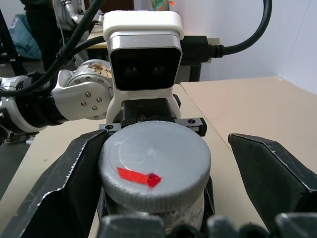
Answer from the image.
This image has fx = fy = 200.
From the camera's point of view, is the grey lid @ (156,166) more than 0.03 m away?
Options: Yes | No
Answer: Yes
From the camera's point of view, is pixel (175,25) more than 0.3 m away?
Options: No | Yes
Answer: No
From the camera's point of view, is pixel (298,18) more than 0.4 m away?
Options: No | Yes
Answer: Yes
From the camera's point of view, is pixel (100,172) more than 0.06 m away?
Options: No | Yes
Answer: Yes
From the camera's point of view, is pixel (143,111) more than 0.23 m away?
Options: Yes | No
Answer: No
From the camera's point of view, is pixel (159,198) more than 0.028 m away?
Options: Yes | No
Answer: Yes
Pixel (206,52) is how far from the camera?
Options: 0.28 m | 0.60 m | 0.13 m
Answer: 0.13 m
